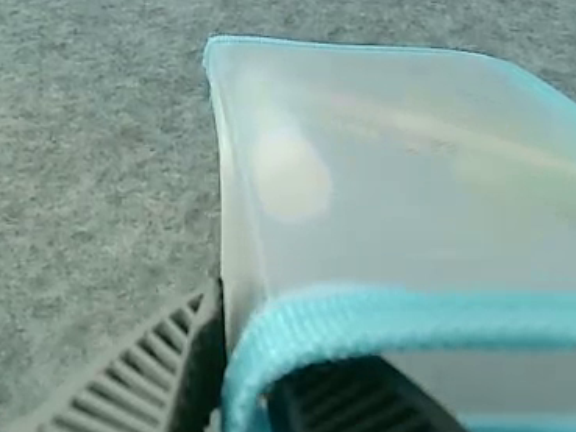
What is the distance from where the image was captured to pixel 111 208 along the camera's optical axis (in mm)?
226

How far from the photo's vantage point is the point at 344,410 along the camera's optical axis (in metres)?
0.10

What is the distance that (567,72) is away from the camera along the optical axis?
26.7 cm

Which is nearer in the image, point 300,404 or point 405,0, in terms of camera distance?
point 300,404

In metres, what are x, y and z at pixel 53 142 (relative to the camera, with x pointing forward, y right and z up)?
(0.242, -0.080, 0.025)

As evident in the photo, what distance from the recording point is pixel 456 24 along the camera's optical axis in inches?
11.21

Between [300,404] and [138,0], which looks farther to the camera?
[138,0]

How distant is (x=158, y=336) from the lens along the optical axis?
0.12 metres

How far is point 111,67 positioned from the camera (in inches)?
10.39

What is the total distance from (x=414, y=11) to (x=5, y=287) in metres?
0.19

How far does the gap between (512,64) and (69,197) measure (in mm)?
171

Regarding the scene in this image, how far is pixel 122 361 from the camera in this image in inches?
4.27

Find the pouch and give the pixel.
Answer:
[431, 197]

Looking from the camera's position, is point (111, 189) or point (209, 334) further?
point (111, 189)

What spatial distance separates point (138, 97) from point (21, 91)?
0.04 meters

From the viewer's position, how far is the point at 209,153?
0.24 m

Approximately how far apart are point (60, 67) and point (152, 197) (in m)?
0.07

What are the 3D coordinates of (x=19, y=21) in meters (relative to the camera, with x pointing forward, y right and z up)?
(0.279, -0.106, 0.077)
